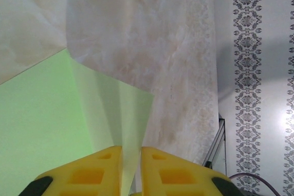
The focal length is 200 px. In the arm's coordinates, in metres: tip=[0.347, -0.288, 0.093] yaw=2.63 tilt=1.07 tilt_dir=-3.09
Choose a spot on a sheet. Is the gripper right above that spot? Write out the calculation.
Sheet: pixel (31, 127)
Spot straight below the gripper: (37, 134)
Error right in the image ≈ -0.005 m
Error up in the image ≈ 0.005 m
Image right, in the arm's axes = (cos(yaw), sin(yaw)) = (cos(2.63), sin(2.63)) = (-0.872, 0.490)
Image up, in the arm's axes = (-sin(yaw), cos(yaw)) = (-0.490, -0.872)
Move = error right * image right + error up * image up = -0.005 * (-0.872, 0.490) + 0.005 * (-0.490, -0.872) = (0.002, -0.007) m
New position = tip + move = (0.347, -0.288) + (0.002, -0.007) = (0.349, -0.295) m
Distance to move = sqrt(0.002^2 + (-0.007)^2) = 0.007 m
Lined up (within 0.02 m)? 0.007 < 0.02, so yes
